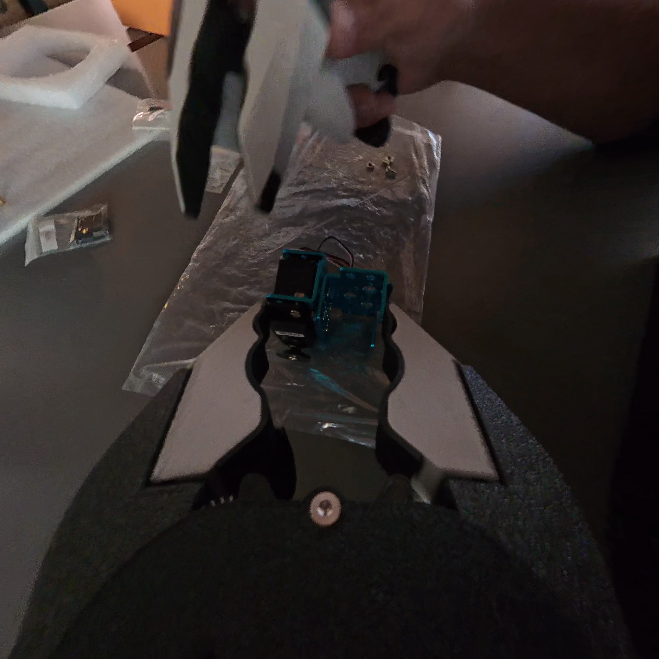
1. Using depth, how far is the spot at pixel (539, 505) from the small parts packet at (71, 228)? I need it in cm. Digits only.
31.4
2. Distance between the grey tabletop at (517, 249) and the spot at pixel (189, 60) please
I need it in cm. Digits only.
23.8
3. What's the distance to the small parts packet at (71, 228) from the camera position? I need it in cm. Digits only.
21.7
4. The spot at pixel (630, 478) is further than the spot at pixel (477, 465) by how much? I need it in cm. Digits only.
8.6
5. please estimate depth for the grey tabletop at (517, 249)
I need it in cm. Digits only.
22.0
